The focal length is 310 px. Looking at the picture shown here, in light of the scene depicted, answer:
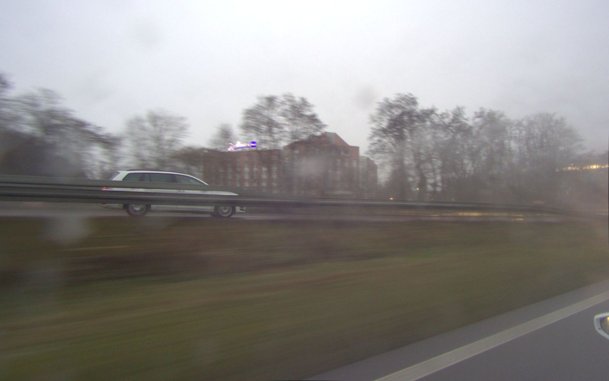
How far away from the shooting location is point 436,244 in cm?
943

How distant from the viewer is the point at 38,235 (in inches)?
232

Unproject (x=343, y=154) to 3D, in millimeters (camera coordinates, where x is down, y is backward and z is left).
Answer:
(-6175, -52099, -6198)

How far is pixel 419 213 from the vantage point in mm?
11451

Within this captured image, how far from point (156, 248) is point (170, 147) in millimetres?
37017

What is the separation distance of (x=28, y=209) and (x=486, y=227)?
14.0 metres

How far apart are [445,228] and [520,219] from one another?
5.53 meters

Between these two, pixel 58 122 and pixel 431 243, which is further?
pixel 58 122

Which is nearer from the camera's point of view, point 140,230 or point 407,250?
point 140,230

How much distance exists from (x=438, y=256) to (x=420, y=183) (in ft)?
171

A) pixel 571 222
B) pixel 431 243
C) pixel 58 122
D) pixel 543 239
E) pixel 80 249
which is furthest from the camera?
pixel 58 122

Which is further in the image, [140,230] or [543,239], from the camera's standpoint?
[543,239]

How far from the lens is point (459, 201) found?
1273cm

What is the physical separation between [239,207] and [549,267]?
729cm

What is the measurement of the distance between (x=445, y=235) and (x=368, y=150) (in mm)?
53647

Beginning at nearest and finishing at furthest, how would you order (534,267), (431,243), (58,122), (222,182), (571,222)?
(534,267)
(222,182)
(431,243)
(571,222)
(58,122)

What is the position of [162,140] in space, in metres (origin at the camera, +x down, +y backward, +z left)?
(-6.99, -43.51, 20.08)

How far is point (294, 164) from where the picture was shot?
49.2m

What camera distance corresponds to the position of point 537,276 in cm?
600

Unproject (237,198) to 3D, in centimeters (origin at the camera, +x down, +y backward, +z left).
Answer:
(16, -876, 196)

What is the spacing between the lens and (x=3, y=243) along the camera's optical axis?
5513mm

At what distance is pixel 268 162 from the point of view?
161 feet

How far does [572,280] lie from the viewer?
19.0 feet
